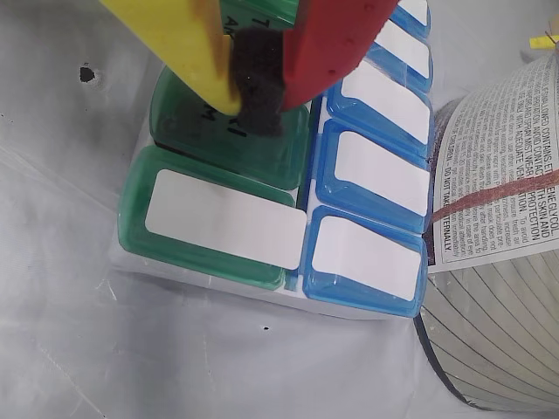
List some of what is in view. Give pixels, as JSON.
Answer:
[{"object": "printed label", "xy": [500, 203]}, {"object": "box", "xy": [223, 218]}]

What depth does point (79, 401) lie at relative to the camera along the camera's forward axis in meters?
0.118

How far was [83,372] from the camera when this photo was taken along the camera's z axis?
0.120 meters
